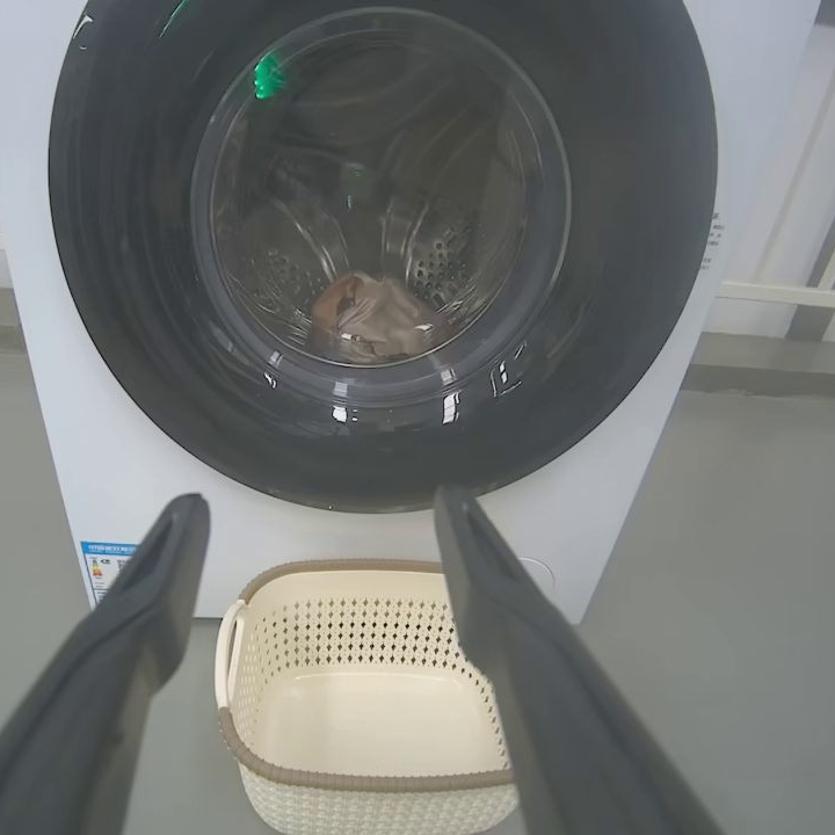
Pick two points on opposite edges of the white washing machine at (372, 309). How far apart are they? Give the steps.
True size ≈ 56.4 cm
Edges: (19, 309), (706, 309)
Size in pixels = 706 - 19 = 687 px
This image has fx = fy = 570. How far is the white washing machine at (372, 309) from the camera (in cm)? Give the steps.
Depth = focal length × true size / size in pixels = 570 × 56.4 / 687 = 46.8 cm
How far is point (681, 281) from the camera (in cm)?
41.2
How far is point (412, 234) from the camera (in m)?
0.51
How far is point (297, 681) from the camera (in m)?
0.59
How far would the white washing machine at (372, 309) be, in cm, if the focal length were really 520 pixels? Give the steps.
Depth = focal length × true size / size in pixels = 520 × 56.4 / 687 = 42.7 cm
